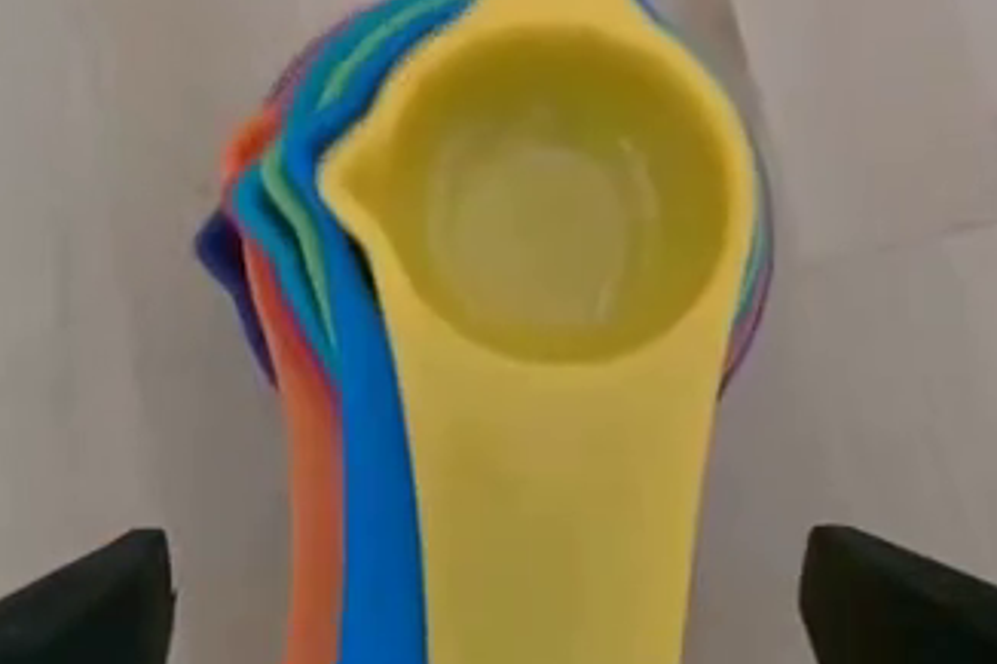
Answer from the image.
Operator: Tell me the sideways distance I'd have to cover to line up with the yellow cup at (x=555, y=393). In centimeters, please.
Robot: right 1.1
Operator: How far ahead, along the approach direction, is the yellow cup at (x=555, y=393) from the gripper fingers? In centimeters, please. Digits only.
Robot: 2.4
